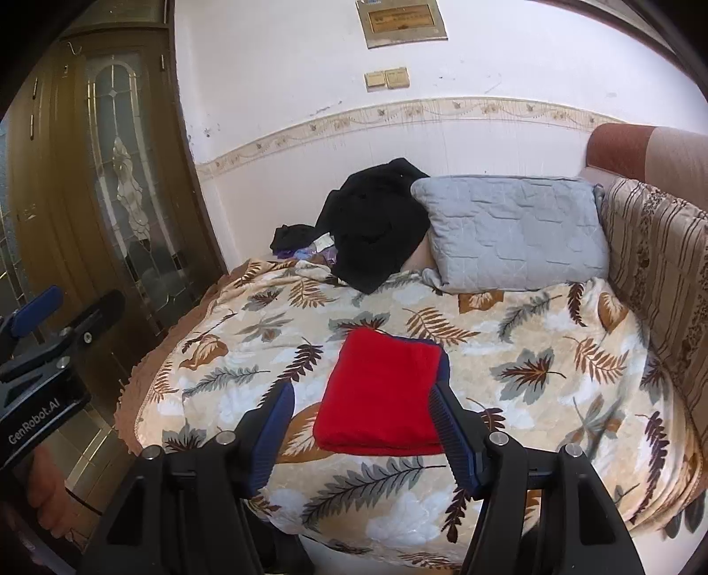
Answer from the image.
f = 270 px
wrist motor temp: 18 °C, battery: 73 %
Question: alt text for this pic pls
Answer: A gripper's view of a leaf-print bed cover with a folded cloth, a pillow and a pile of dark fabric on it.

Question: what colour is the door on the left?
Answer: Brown

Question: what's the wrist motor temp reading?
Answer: 18 °C

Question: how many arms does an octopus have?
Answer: An octopus has eight arms.

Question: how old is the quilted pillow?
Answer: Can't tell from a photo

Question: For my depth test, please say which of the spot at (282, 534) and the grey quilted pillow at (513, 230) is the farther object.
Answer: the grey quilted pillow at (513, 230)

